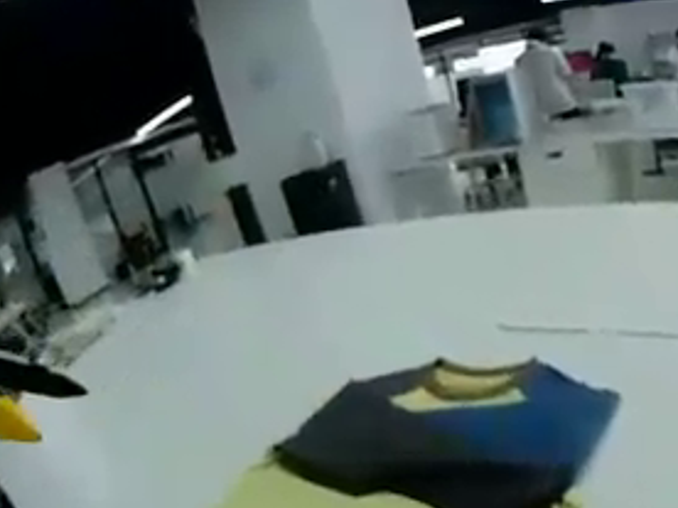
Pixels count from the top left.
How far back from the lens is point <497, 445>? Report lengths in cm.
42.5 cm.
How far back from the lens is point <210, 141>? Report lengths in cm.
384.7 cm.
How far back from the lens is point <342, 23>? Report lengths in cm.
307.7 cm.
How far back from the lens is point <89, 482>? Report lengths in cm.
64.7 cm.
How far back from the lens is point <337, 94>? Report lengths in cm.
303.0 cm.
